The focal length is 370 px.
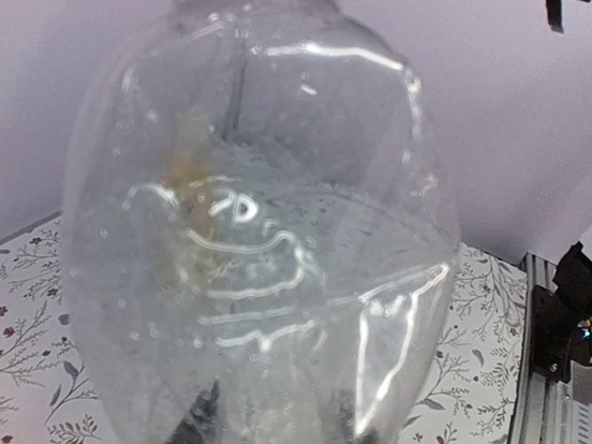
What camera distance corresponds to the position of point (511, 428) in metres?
0.320

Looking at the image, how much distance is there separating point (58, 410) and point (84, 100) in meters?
0.467

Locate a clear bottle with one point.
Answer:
(255, 249)

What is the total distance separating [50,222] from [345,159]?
485 mm

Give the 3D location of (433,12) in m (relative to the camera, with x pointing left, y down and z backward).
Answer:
(-0.245, -0.363, -0.537)

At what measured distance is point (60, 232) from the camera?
486 millimetres

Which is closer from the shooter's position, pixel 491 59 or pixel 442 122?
pixel 491 59

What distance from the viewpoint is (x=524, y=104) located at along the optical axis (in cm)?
53.0

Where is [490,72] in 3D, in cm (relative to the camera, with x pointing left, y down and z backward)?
(-33.8, -25.6, -53.6)

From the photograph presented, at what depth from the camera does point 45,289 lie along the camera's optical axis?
0.389 metres

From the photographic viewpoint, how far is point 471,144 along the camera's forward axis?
1.998 feet

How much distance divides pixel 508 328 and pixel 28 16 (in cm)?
82.1

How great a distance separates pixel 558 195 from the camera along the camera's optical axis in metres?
0.568

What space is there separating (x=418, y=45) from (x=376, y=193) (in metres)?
0.415

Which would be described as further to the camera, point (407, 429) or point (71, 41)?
point (71, 41)

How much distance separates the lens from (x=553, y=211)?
585 mm

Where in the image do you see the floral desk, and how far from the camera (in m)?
(10, 292), 0.368 m

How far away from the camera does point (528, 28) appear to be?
0.470 meters

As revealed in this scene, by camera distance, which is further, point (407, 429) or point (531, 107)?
point (531, 107)
